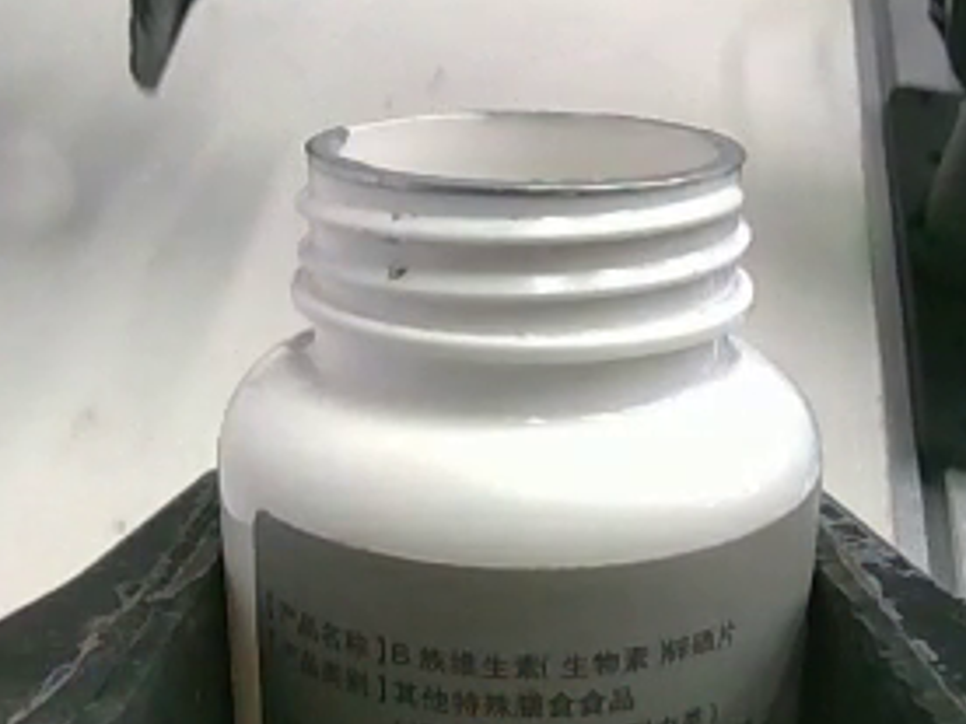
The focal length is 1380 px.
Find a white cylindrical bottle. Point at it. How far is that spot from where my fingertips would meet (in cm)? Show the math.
Where the fingertips would meet: at (520, 506), depth ~ 14.9 cm
White cylindrical bottle: at (523, 484), depth ~ 9.3 cm
Forward = object depth - fingertip depth = 9.3 - 14.9 = -5.6 cm
Right of the fingertips ~ 0.0 cm
Down from the fingertips ~ -0.8 cm
Total distance = sqrt(forward**2 + right**2 + down**2) = sqrt((-5.6)**2 + 0.0**2 + (-0.8)**2) = 5.7 cm
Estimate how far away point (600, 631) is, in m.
0.095
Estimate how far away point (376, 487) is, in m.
0.095
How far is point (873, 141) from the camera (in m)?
0.536
